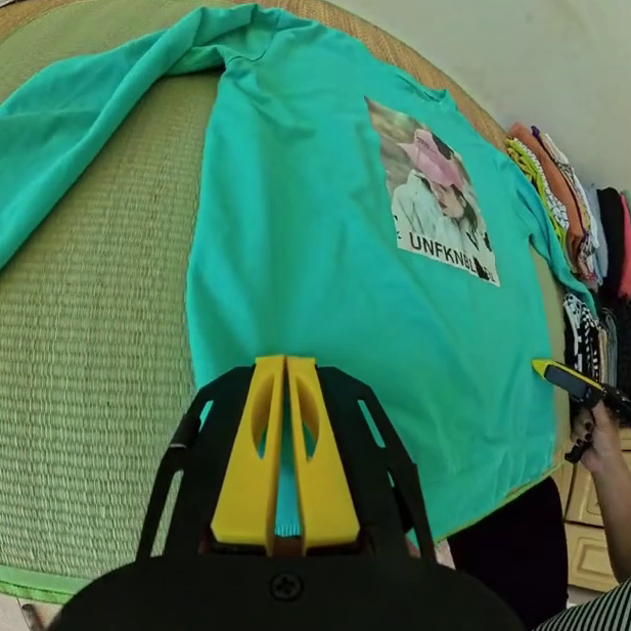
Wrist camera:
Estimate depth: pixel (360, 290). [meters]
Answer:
0.254 meters
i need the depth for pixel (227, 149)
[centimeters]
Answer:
21.7 centimeters
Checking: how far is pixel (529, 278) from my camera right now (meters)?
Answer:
0.474 meters
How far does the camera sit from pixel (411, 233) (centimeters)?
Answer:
31.5 centimeters
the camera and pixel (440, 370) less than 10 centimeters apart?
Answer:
No
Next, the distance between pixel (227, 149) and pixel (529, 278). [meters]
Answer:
0.547 meters
